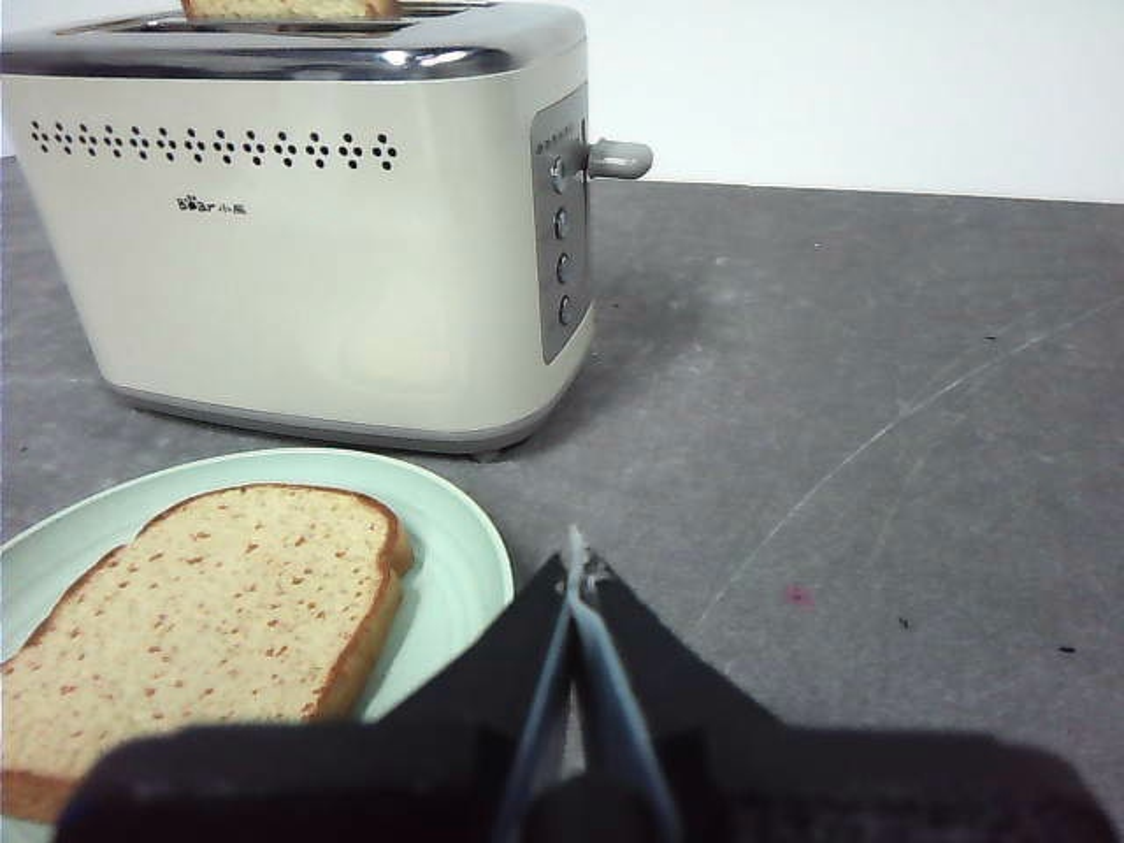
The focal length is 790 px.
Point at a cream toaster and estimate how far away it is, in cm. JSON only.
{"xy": [318, 264], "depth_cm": 31.9}
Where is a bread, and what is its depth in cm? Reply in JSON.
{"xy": [195, 615], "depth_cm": 26.7}
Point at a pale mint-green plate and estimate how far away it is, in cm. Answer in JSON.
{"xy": [461, 547], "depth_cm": 30.7}
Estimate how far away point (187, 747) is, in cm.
5.5
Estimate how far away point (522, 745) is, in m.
0.080
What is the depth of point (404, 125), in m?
0.282
